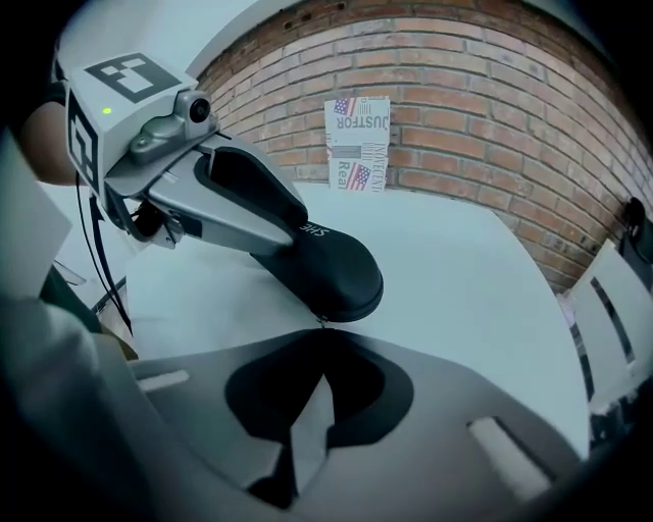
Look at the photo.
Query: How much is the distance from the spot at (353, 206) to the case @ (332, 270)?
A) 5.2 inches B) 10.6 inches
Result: B
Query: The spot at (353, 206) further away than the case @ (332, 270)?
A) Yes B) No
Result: A
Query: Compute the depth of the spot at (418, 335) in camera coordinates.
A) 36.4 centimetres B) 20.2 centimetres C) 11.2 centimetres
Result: C
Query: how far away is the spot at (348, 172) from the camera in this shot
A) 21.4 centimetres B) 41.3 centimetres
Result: B
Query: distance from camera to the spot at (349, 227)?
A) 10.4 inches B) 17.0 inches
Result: A
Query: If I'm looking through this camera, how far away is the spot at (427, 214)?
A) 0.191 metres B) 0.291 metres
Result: B
